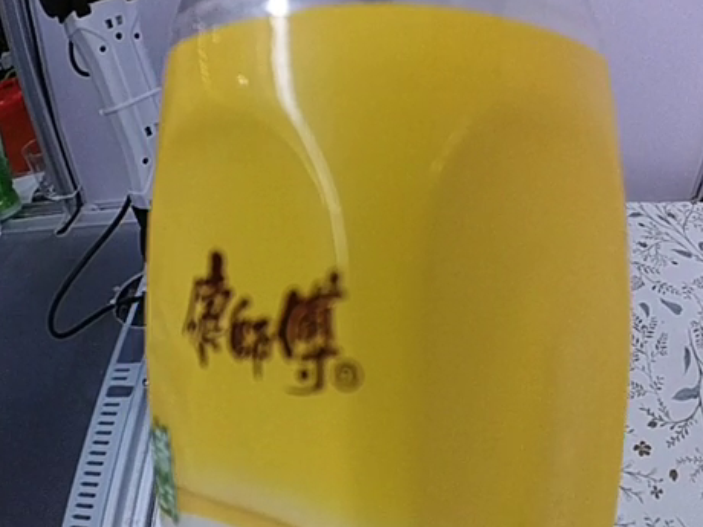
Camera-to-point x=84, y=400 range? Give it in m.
Around 0.470 m.
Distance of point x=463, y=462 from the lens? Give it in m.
Around 0.046 m.
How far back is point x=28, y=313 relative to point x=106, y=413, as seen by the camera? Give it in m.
Around 0.109 m.
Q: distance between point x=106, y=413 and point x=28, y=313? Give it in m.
Around 0.214 m.
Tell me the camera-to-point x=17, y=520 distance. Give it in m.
Around 0.366 m.
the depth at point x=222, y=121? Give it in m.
Around 0.052 m.
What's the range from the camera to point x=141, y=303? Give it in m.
Around 0.576 m.
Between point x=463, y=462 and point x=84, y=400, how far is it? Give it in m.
Around 0.522 m.
